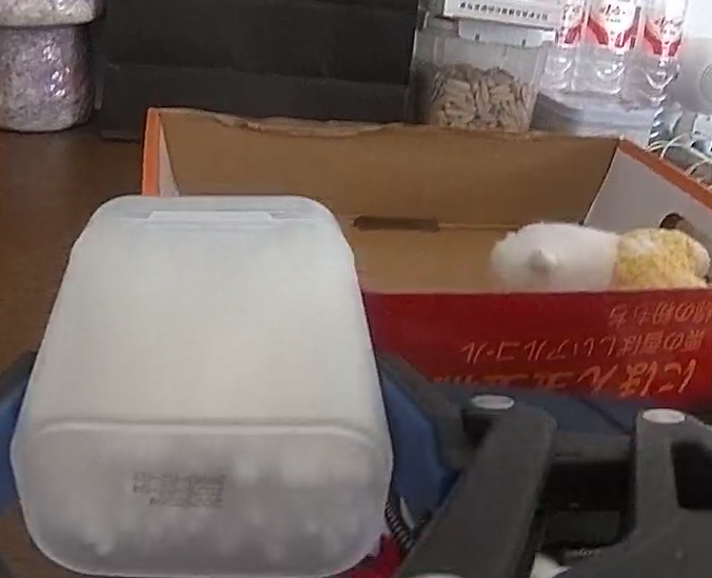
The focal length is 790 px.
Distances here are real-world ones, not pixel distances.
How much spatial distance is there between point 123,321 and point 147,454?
2.5 centimetres

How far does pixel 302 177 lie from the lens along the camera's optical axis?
0.485m

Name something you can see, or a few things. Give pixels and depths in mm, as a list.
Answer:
- frosted white plastic box [205, 390]: 111 mm
- red cardboard box [585, 332]: 305 mm

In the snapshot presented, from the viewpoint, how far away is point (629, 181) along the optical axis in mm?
513

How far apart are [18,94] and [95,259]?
53.3 cm

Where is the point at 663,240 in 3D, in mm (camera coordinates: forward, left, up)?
(387, -160, 20)

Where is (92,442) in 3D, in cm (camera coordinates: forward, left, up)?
(10.3, 3.6, -2.2)

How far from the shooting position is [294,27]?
1.977 ft

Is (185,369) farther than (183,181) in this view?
No

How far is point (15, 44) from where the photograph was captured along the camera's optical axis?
1.862 ft

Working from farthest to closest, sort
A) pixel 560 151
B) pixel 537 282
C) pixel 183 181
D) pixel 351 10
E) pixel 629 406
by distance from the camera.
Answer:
1. pixel 351 10
2. pixel 560 151
3. pixel 183 181
4. pixel 537 282
5. pixel 629 406

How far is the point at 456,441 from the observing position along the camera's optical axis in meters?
0.107

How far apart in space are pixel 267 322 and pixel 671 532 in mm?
72

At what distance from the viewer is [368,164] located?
0.491 meters

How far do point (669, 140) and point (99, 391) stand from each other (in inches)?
31.18

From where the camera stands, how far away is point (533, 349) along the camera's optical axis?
302 millimetres

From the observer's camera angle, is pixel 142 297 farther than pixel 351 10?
No

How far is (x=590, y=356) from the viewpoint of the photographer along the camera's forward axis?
31.2 centimetres
